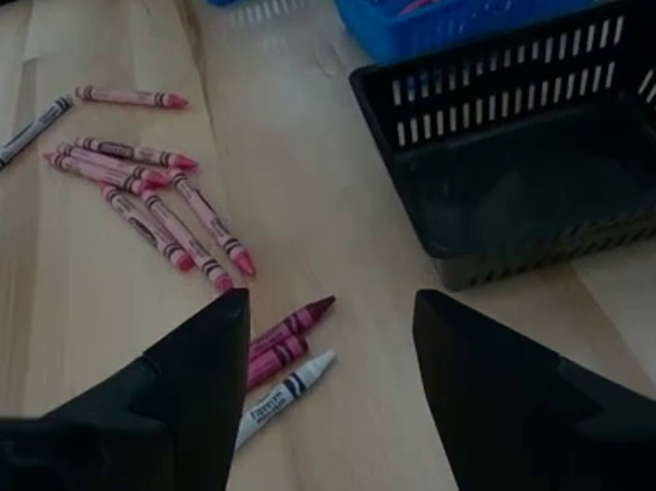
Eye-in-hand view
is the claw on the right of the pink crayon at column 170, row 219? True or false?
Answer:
true
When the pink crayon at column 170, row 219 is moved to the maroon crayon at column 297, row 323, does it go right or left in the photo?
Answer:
right
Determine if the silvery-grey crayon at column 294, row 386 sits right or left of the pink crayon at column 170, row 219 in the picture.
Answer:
right
